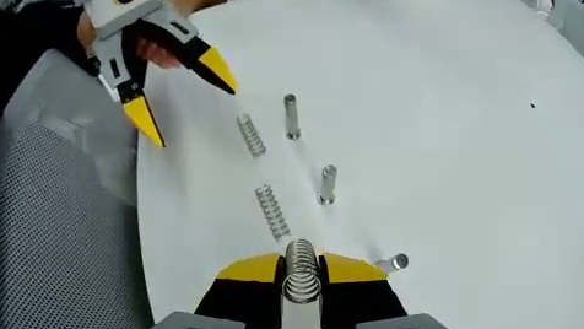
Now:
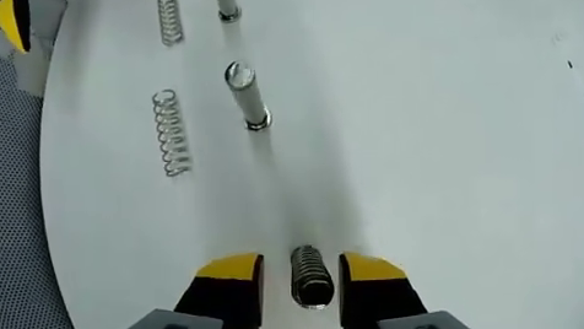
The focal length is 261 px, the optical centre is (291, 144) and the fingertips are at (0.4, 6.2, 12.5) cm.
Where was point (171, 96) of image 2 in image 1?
[267, 189]
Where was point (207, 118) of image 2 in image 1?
[294, 202]
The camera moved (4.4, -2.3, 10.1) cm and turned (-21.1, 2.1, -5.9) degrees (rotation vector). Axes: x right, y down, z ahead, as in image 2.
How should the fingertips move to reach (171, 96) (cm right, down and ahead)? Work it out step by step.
Match in image 1: (267, 189)
Lens distortion: too large to triangulate
Estimated depth ≈ 15.5 cm
Right of the camera ≈ -7.8 cm
Down from the camera ≈ -3.1 cm
From the fingertips = (right, down, depth) − fingertips = (-7.8, -3.1, 15.5) − (0.4, 6.2, 12.5) = (-8.2, -9.3, 3.0) cm
Would the fingertips close on that exact spot? no
